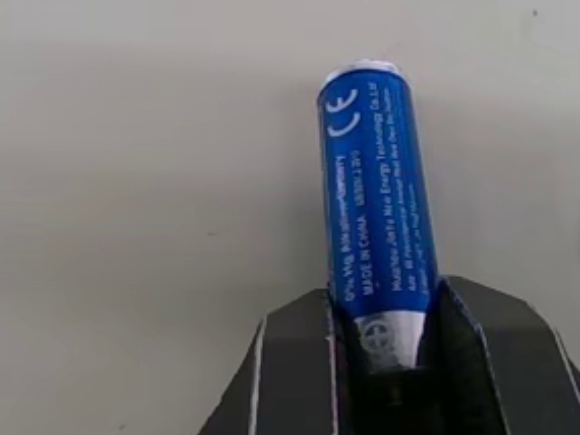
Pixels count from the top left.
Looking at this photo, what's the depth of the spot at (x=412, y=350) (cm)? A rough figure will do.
~9 cm.

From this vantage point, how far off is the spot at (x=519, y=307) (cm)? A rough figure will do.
~9 cm.

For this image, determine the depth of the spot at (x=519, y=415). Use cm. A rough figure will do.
~7 cm.

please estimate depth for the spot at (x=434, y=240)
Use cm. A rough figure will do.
~10 cm.

